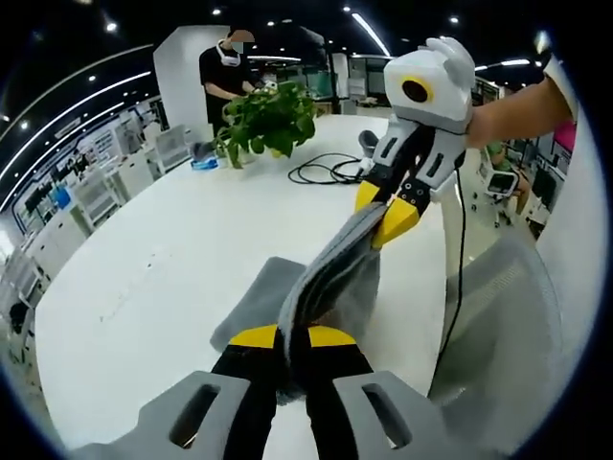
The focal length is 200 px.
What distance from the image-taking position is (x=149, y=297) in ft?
1.074

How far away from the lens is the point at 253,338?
0.088m

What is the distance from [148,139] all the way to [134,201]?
2.513 metres

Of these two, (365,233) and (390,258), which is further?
(390,258)

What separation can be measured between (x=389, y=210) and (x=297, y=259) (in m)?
0.247

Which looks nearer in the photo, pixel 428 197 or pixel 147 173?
pixel 428 197

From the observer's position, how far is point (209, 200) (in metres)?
0.590

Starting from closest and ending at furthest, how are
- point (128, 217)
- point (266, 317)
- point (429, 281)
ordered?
point (266, 317), point (429, 281), point (128, 217)

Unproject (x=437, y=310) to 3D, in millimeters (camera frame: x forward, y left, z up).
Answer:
(258, -222, -127)

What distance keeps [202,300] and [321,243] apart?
25.3cm

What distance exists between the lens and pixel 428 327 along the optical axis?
24.2cm

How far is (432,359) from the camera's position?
20.1 cm

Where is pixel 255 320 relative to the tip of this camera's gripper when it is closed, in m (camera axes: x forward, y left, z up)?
(0.126, 0.058, -0.067)

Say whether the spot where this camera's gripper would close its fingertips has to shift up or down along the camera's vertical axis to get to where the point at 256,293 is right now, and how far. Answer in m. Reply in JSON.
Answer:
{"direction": "down", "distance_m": 0.038}

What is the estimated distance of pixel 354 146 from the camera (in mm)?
823

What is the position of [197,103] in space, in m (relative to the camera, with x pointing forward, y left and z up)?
(2.495, 1.670, 2.091)

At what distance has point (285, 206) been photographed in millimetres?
513

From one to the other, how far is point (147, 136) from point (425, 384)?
3695 millimetres

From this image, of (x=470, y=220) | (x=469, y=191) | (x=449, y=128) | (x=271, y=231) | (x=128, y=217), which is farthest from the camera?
(x=469, y=191)

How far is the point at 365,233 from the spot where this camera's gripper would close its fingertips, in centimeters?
7.5

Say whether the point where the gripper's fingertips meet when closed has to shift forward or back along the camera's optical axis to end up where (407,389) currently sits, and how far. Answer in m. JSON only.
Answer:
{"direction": "back", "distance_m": 0.080}

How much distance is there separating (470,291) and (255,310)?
0.342m

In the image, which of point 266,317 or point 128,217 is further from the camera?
point 128,217

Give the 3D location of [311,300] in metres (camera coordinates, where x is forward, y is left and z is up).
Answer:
(0.122, -0.007, -0.042)

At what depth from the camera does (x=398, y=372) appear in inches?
7.94

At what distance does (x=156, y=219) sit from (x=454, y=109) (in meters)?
0.755

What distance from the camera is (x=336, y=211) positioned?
47.8 cm
